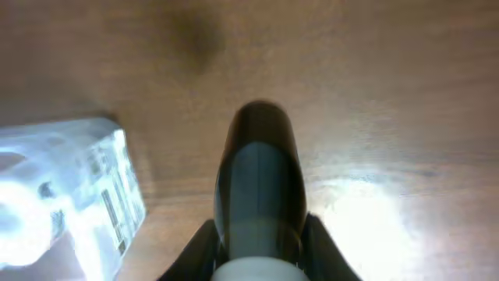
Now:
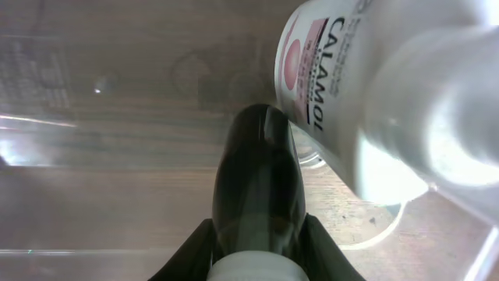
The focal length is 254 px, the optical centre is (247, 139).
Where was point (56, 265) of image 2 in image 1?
out of view
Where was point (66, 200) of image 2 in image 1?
out of view
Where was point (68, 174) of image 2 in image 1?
out of view
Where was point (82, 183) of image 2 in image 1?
out of view
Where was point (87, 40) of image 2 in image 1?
out of view
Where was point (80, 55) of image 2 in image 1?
out of view
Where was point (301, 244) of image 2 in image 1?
on the gripper
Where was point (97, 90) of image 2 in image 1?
out of view
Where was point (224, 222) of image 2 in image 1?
on the gripper
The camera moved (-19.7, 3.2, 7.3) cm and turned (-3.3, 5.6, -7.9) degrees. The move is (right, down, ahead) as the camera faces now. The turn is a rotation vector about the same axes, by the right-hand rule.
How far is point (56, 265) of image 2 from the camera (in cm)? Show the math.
Same point in image 1: out of view, so can't triangulate
Estimated depth ≈ 20.3 cm
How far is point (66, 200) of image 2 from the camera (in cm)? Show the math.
Same point in image 1: out of view, so can't triangulate
Estimated depth ≈ 18.1 cm
